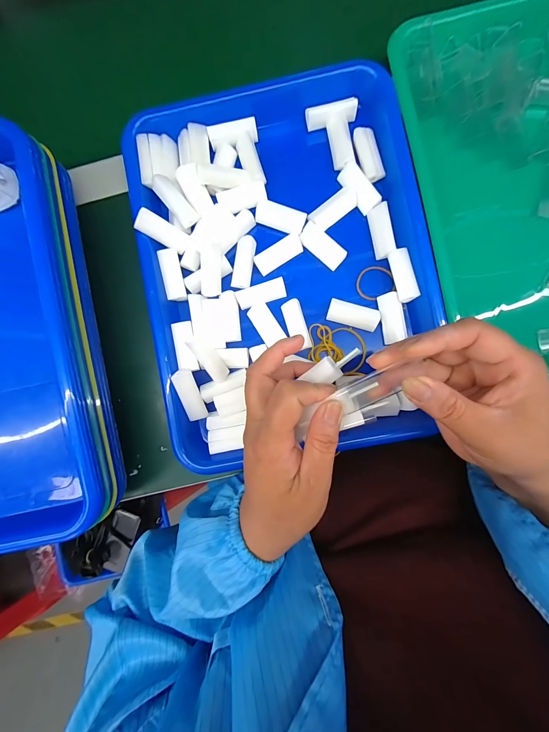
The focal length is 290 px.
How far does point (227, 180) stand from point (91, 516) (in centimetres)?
30.8

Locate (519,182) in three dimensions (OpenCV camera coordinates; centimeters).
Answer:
(22.9, -17.1, 26.8)

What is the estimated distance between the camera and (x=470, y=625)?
0.566 ft

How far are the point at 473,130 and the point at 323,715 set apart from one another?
430 mm

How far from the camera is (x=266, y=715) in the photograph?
143mm

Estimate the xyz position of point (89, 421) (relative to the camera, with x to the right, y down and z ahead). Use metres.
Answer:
(-0.146, 0.044, 0.226)

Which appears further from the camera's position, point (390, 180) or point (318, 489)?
point (390, 180)

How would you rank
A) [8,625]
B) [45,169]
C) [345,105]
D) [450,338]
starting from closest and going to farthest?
[450,338] < [45,169] < [345,105] < [8,625]

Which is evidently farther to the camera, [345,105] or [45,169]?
[345,105]

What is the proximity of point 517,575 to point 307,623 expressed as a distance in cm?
13.2

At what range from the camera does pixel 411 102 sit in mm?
250

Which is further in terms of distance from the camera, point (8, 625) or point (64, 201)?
point (8, 625)

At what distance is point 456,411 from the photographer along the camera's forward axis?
16.1cm

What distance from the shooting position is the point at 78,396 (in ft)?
0.732

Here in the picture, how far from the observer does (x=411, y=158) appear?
0.813 ft

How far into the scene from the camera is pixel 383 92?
0.826ft

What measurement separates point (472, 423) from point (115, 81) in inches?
66.30

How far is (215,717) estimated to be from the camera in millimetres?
154

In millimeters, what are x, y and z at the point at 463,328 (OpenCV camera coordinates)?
(105, -21, 158)

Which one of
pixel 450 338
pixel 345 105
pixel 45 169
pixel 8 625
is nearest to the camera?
pixel 450 338

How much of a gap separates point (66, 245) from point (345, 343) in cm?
25.5

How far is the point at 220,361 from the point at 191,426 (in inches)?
2.52

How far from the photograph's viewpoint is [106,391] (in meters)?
0.252
